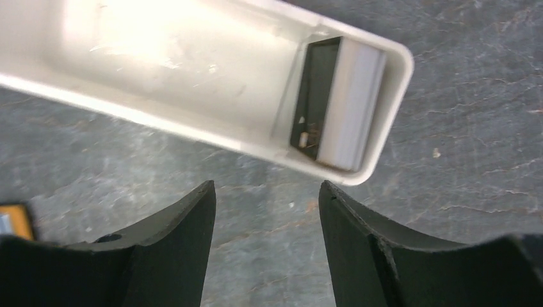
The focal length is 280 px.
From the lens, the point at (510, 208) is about 0.277 meters away.
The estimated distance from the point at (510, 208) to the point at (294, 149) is 0.235 meters.
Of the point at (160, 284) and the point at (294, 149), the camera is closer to the point at (160, 284).
